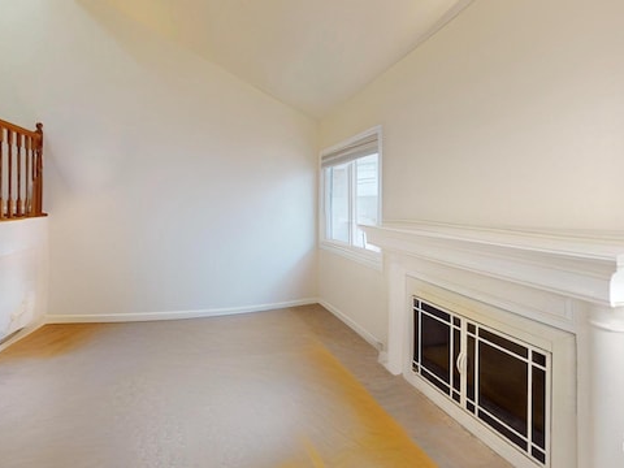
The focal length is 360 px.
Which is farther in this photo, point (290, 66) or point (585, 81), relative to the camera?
point (290, 66)

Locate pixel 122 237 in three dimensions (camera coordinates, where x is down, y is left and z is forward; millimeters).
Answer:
(36, 2122, 3895)

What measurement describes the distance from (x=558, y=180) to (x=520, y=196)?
0.20m

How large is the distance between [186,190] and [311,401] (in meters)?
2.75

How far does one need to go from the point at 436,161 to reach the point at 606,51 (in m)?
1.04

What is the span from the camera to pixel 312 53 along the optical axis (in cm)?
313

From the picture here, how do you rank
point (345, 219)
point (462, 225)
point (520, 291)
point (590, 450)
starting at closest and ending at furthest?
point (590, 450) → point (520, 291) → point (462, 225) → point (345, 219)

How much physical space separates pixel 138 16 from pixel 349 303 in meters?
3.75

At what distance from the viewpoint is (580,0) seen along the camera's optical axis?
4.95 feet

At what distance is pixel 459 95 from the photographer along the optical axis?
2194mm

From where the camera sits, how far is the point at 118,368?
2.72 metres

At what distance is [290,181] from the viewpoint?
14.8ft

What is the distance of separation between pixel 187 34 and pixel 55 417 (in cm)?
355

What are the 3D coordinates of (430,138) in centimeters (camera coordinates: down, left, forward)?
(-63, -77, 246)

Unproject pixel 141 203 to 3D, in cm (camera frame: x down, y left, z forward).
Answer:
(-34, 193, 393)

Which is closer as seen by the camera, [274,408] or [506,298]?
[506,298]

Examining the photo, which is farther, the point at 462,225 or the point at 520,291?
the point at 462,225

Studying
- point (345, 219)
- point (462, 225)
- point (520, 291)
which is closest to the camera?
point (520, 291)

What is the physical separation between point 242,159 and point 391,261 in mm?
2358

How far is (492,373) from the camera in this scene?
1948 millimetres

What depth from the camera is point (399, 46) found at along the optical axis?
2610mm

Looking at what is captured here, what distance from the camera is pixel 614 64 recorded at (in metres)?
1.41

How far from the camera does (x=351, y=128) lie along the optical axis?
144 inches
